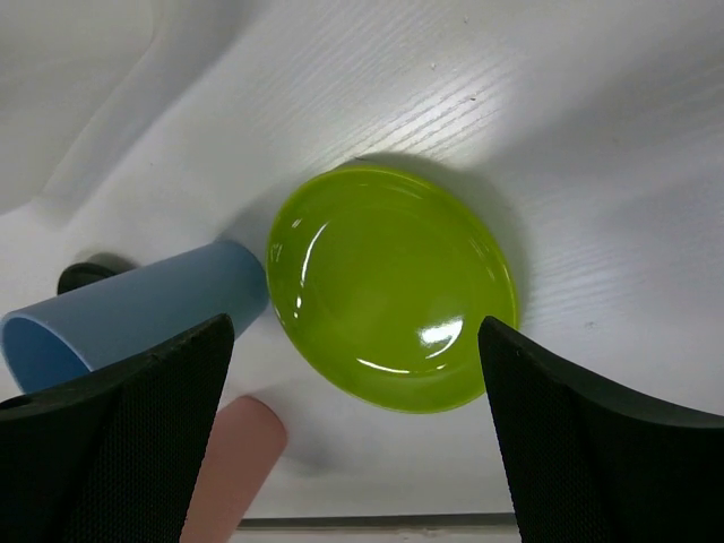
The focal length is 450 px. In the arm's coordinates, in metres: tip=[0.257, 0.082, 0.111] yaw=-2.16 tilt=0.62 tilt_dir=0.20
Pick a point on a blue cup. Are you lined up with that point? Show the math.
Blue cup: at (66, 336)
Going straight down, the gripper lands at: (444, 235)
Gap right in the image ≈ -0.125 m
Gap up in the image ≈ -0.026 m
Image right, in the arm's axes = (cos(yaw), sin(yaw)) = (cos(-2.16), sin(-2.16)) = (-0.556, -0.831)
Image up, in the arm's axes = (-sin(yaw), cos(yaw)) = (0.831, -0.556)
Move = gap right · image right + gap up · image up = -0.125 · (-0.556, -0.831) + (-0.026) · (0.831, -0.556) = (0.048, 0.118) m
New position = tip + move = (0.257, 0.082) + (0.048, 0.118) = (0.305, 0.200) m
Length of the move = √(0.048² + 0.118²) = 0.127 m
Lined up (within 0.02 m)? 0.127 ≥ 0.02, so no
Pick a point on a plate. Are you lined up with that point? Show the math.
Plate: at (386, 274)
Going straight down, the gripper lands at: (444, 235)
Gap right in the image ≈ -0.033 m
Gap up in the image ≈ -0.030 m
Image right, in the arm's axes = (cos(yaw), sin(yaw)) = (cos(-2.16), sin(-2.16)) = (-0.556, -0.831)
Image up, in the arm's axes = (-sin(yaw), cos(yaw)) = (0.831, -0.556)
Move = gap right · image right + gap up · image up = -0.033 · (-0.556, -0.831) + (-0.030) · (0.831, -0.556) = (-0.007, 0.044) m
New position = tip + move = (0.257, 0.082) + (-0.007, 0.044) = (0.250, 0.126) m
Length of the move = √((-0.007)² + 0.044²) = 0.045 m
Lined up (within 0.02 m)? 0.045 ≥ 0.02, so no
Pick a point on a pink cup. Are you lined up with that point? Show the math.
Pink cup: at (247, 440)
Going straight down, the gripper lands at: (444, 235)
Gap right in the image ≈ -0.131 m
Gap up in the image ≈ -0.178 m
Image right, in the arm's axes = (cos(yaw), sin(yaw)) = (cos(-2.16), sin(-2.16)) = (-0.556, -0.831)
Image up, in the arm's axes = (-sin(yaw), cos(yaw)) = (0.831, -0.556)
Move = gap right · image right + gap up · image up = -0.131 · (-0.556, -0.831) + (-0.178) · (0.831, -0.556) = (-0.075, 0.208) m
New position = tip + move = (0.257, 0.082) + (-0.075, 0.208) = (0.182, 0.290) m
Length of the move = √((-0.075)² + 0.208²) = 0.221 m
Lined up (within 0.02 m)? 0.221 ≥ 0.02, so no
